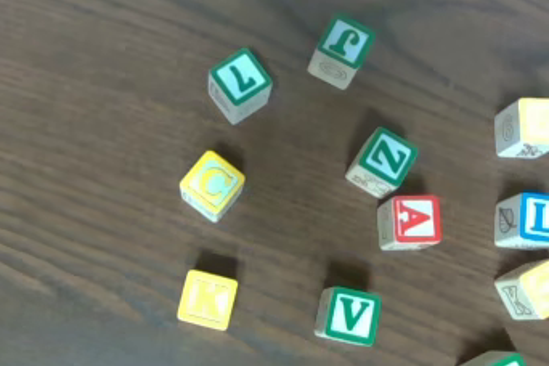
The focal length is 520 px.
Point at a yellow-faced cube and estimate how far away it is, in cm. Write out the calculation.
Pixel: (207, 294)
Edges: (182, 293), (232, 306)
Size in pixels = sqrt((232 - 182)**2 + (306 - 293)**2) = 52 px
Physical size ~ 3.0 cm
Depth = focal length * physical size / size in pixels = 520 * 3.0 / 52 = 30.0 cm
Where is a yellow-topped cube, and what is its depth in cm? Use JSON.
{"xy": [536, 288], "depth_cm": 31.8}
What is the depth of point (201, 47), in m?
0.360
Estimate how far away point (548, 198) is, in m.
0.325
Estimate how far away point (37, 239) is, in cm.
33.6
